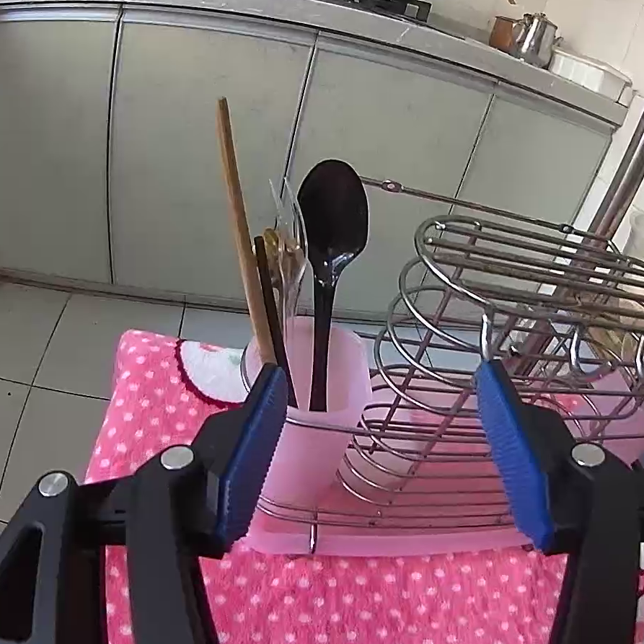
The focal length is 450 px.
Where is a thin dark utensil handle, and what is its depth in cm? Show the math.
Location: (323, 293)
Endpoints: (319, 411), (324, 284)
Size in the image = √((324 − 319)² + (411 − 284)²) = 127 px
True size ≈ 6.1 cm
Depth = focal length × true size ÷ size in the image = 450 × 6.1 ÷ 127 = 21.6 cm
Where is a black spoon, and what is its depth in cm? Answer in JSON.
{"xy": [331, 195], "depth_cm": 19.6}
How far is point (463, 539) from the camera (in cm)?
26.6
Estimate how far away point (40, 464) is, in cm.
58.1
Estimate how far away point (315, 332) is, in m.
0.22
